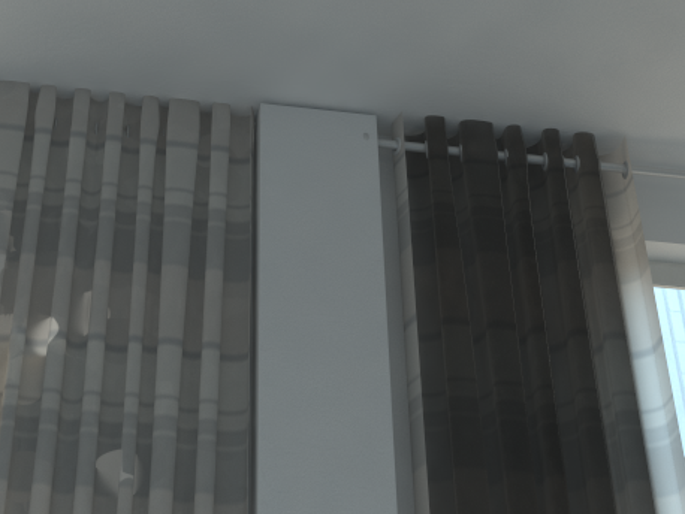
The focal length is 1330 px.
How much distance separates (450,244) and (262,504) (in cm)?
102

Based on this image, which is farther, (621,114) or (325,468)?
(621,114)

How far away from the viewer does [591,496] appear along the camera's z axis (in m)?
3.72

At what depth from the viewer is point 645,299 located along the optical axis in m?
4.15

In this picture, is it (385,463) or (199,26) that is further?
(199,26)

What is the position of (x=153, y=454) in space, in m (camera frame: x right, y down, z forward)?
(-0.50, 0.52, 3.51)

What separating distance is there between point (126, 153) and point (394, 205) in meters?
0.86

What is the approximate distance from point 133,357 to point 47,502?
1.54 ft

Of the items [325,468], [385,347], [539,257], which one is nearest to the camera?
[325,468]

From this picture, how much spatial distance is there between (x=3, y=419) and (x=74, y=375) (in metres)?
0.25

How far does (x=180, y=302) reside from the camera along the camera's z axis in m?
3.76

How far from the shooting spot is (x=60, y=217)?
3.89 metres

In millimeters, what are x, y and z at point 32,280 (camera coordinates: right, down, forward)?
(-877, 66, 3708)

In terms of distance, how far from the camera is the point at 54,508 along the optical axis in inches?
135

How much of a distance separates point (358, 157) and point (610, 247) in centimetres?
83

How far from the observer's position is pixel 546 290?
4.15 m

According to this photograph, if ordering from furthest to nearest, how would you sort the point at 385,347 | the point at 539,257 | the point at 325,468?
the point at 539,257 > the point at 385,347 > the point at 325,468

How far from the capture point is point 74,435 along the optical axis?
3.55 meters

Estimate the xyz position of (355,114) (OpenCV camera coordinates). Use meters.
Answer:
(0.04, -0.45, 4.21)

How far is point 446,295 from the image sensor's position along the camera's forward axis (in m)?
3.92

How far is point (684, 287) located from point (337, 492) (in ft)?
5.00

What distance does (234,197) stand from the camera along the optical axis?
4.07 meters

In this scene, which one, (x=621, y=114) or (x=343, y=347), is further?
(x=621, y=114)
